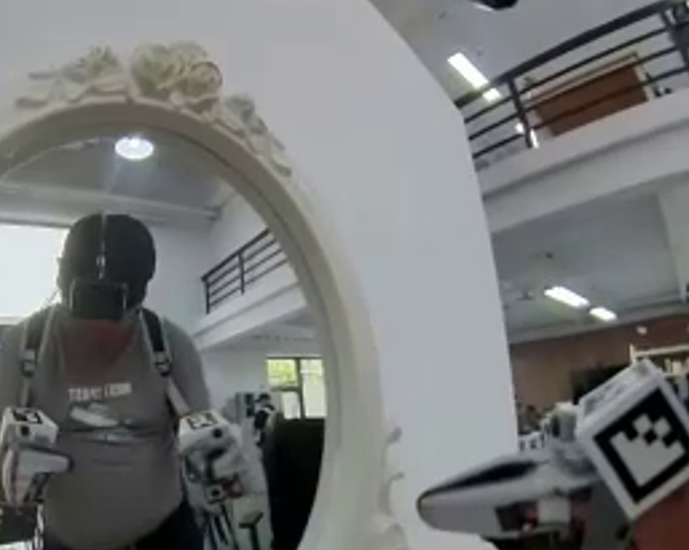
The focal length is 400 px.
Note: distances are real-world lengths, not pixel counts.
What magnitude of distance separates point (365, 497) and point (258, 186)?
0.42 meters

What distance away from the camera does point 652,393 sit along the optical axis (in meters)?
0.20

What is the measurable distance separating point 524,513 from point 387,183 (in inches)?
26.44

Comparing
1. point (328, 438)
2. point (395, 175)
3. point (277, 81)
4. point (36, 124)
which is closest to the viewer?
point (36, 124)

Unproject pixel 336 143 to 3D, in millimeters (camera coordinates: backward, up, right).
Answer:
(-705, 225, -12)

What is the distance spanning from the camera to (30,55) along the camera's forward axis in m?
0.33

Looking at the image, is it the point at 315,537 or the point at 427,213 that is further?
the point at 427,213

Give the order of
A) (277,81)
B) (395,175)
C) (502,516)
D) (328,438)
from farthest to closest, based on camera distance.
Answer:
(395,175) > (277,81) > (328,438) > (502,516)

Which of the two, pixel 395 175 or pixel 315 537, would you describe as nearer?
pixel 315 537

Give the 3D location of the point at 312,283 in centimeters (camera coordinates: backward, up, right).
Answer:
(-51.3, -0.9, -4.0)

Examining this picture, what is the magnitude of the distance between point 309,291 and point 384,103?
60.1 centimetres

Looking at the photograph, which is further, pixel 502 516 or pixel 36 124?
pixel 36 124

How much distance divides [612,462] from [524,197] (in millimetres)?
3124

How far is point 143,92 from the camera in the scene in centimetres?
41.7

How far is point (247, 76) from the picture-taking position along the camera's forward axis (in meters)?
0.59

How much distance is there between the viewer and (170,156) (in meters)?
0.46

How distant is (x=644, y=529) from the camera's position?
0.643 ft

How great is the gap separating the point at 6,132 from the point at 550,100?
3621 mm

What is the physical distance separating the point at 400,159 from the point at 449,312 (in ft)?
1.12

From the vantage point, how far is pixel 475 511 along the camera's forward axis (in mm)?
237

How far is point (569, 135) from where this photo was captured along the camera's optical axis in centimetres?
275.7

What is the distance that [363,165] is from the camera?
754 millimetres

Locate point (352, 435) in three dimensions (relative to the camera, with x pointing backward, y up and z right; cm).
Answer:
(-48.8, -20.4, 1.2)
